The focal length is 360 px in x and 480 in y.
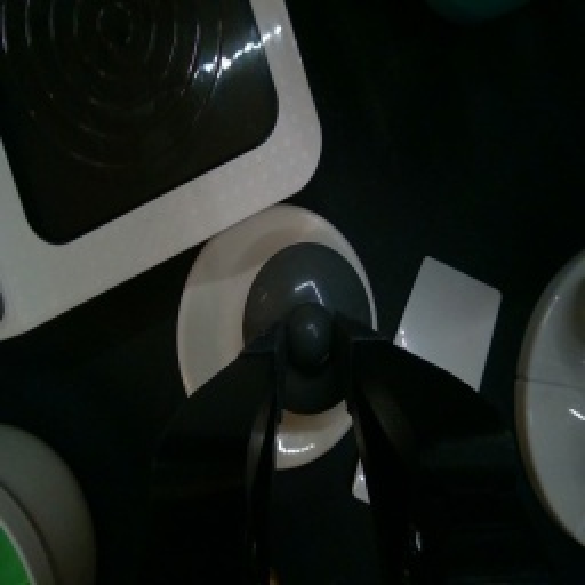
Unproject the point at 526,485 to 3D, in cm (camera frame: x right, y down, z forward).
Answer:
(12.5, 7.6, 18.8)

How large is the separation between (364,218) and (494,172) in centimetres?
7.4

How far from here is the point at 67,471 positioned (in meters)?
0.176

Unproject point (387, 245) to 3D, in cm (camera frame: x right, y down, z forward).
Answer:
(4.9, -1.9, 18.5)

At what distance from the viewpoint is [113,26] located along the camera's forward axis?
154 mm

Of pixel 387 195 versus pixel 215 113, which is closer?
pixel 215 113

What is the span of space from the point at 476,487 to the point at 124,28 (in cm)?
17.9

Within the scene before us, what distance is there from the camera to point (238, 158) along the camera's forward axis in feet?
0.498

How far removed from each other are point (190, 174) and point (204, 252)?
0.031m

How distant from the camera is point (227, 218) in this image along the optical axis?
0.152 metres

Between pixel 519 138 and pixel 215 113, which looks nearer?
pixel 215 113

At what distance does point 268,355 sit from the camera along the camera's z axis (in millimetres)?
112

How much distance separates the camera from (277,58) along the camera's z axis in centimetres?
15.3

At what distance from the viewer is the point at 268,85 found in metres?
0.154

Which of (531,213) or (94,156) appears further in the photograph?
(531,213)

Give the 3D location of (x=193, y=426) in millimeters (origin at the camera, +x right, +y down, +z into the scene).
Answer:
(-22, 22, 79)

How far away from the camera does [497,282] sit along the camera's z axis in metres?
0.188

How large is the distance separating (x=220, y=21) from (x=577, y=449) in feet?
0.765

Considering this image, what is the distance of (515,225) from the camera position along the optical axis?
19.0 cm

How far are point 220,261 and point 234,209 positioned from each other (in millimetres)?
28

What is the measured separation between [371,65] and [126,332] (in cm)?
16.4
